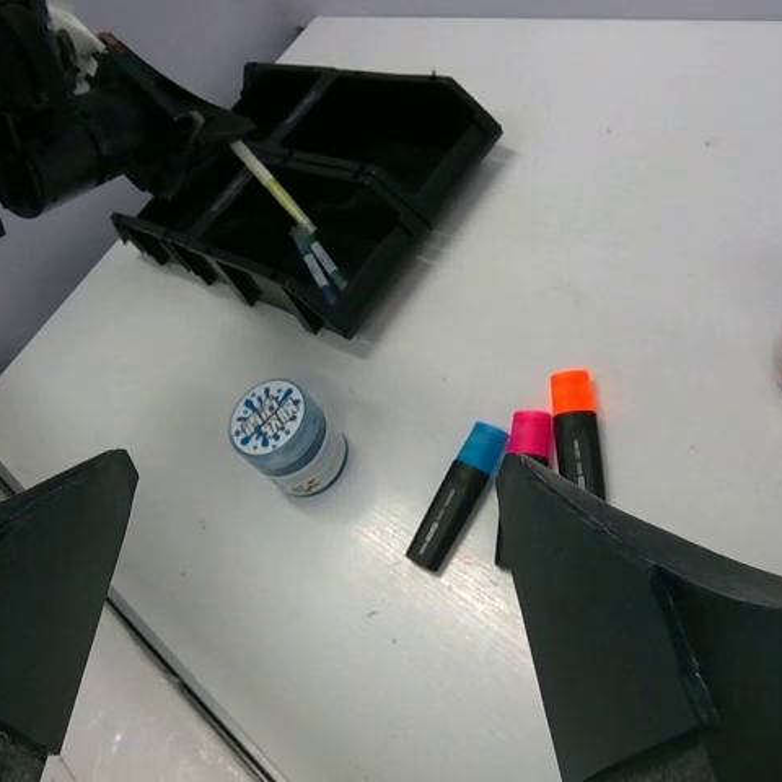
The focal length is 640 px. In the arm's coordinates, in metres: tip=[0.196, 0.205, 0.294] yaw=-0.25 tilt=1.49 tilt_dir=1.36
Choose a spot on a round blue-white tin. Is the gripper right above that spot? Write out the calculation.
Round blue-white tin: at (282, 434)
Going straight down, the gripper lands at: (539, 679)
Gap right in the image ≈ -0.131 m
Gap up in the image ≈ 0.151 m
Image right, in the arm's axes = (cos(yaw), sin(yaw)) = (cos(-0.25), sin(-0.25)) = (0.969, -0.247)
Image up, in the arm's axes = (-sin(yaw), cos(yaw)) = (0.247, 0.969)
Move = gap right × image right + gap up × image up = -0.131 × (0.969, -0.247) + 0.151 × (0.247, 0.969) = (-0.090, 0.179) m
Target = tip + move = (0.196, 0.205) + (-0.090, 0.179) = (0.106, 0.384) m
Length of the move = √((-0.090)² + 0.179²) = 0.200 m
Lined up (within 0.02 m)? 0.200 ≥ 0.02, so no
